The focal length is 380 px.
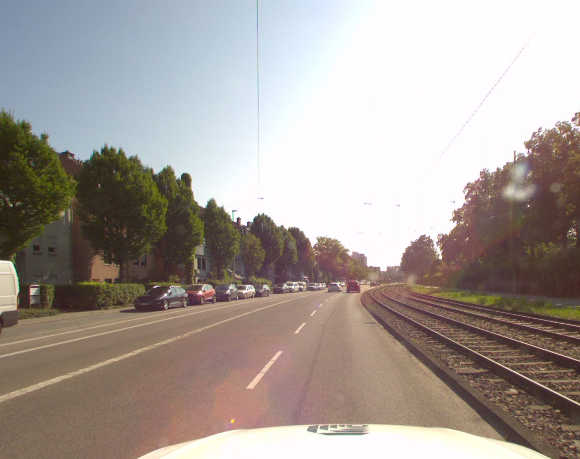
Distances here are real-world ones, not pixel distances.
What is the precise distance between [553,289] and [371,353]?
23.8m

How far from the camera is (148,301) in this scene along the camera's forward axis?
74.5 ft

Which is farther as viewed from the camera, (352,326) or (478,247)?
(478,247)

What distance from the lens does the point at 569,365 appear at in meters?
6.07

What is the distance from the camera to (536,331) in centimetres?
976

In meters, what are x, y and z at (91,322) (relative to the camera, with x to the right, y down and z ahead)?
(-8.56, 4.10, 17.13)

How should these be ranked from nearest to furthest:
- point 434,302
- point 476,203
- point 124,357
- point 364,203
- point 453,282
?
point 124,357 < point 364,203 < point 434,302 < point 476,203 < point 453,282

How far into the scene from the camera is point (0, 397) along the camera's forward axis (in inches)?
209

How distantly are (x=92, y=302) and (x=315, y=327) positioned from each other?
16.6 m

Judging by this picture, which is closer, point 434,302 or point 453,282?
point 434,302

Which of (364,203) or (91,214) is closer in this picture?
(364,203)

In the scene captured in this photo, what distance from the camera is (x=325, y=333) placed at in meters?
10.6

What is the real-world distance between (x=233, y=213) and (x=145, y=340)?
1432 inches

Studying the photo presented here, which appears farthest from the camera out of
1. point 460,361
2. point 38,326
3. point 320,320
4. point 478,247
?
point 478,247

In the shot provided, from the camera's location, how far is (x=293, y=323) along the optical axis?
45.2ft

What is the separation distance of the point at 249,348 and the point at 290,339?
1.66 meters

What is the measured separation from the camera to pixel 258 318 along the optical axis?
15536 mm

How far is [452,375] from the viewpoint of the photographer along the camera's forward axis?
17.1 feet

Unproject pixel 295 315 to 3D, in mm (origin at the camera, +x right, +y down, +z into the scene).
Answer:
(322, 3870, 16793)

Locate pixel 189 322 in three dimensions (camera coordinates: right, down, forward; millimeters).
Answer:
(-3823, 3629, 14816)

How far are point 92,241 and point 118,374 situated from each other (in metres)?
23.4

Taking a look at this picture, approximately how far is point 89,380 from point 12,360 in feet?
12.0

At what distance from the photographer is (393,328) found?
1090cm
